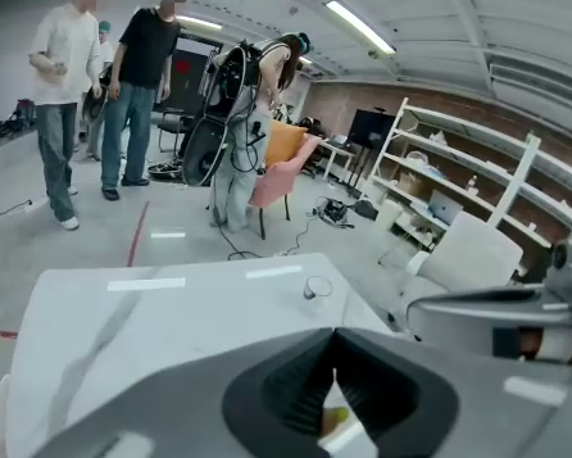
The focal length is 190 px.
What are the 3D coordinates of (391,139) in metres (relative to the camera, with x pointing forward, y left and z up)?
(2.598, -1.622, 1.461)

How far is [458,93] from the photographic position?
1907 mm

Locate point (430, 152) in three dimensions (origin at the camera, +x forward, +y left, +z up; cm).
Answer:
(244.1, -226.8, 128.8)

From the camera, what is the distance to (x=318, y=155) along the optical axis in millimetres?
4060

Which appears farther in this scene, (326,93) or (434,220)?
(326,93)

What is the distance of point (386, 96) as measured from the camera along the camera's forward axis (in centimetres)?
317.3

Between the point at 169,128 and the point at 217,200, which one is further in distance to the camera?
the point at 169,128

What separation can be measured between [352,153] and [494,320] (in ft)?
14.367

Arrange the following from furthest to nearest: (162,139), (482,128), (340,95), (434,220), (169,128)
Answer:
(340,95) → (162,139) → (169,128) → (482,128) → (434,220)

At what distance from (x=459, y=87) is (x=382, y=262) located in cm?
313.4

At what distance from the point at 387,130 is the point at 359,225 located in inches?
76.13

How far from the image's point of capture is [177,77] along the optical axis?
15.711 ft

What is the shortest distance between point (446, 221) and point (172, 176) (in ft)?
8.614

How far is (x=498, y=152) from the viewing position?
1.536 meters

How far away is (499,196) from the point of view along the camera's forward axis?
1.571m

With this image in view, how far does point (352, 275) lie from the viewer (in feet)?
4.638

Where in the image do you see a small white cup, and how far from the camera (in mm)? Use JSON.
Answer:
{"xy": [317, 288], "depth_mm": 506}

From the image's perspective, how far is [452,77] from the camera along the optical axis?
195.5 cm
